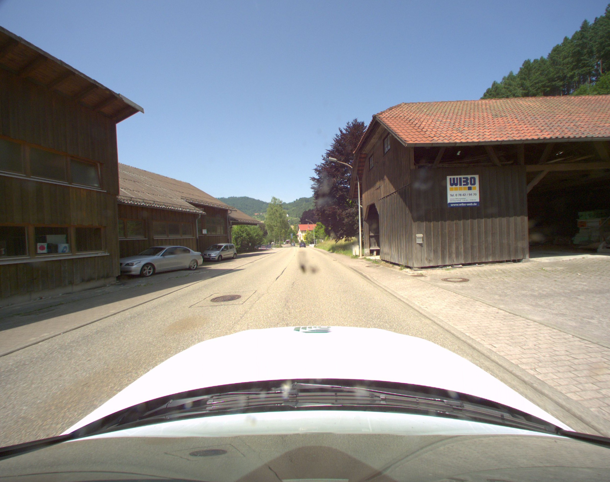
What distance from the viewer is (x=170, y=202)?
1594 cm

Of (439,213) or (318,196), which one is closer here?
(439,213)

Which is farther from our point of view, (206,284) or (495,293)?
(206,284)

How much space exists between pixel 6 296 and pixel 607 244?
22.6m

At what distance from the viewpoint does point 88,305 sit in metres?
6.22

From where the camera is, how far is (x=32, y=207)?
6.86 m

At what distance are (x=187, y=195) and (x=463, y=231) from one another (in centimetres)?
2116

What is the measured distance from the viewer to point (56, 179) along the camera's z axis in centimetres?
746

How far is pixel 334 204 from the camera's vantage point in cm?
2521

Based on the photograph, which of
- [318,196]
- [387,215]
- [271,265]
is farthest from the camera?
[318,196]

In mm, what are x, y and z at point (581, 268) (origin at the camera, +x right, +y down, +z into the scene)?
(9064, 960, 7595)

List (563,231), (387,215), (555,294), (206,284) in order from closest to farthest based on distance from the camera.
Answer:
(555,294), (206,284), (387,215), (563,231)

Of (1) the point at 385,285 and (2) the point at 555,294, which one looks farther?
(1) the point at 385,285

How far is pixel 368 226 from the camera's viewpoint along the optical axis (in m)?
17.4

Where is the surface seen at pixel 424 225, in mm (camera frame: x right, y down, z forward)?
(4711, -554, 9338)

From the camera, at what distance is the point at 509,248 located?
929 cm

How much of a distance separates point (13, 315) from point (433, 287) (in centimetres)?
1081

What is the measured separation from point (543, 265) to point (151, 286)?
14719 millimetres

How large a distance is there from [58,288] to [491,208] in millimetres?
16047

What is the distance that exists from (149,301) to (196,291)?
1.38 metres

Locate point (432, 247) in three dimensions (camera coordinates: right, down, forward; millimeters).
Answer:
(5052, 326, 9363)

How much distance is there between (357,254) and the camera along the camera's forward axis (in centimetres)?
1788

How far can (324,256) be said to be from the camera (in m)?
23.1
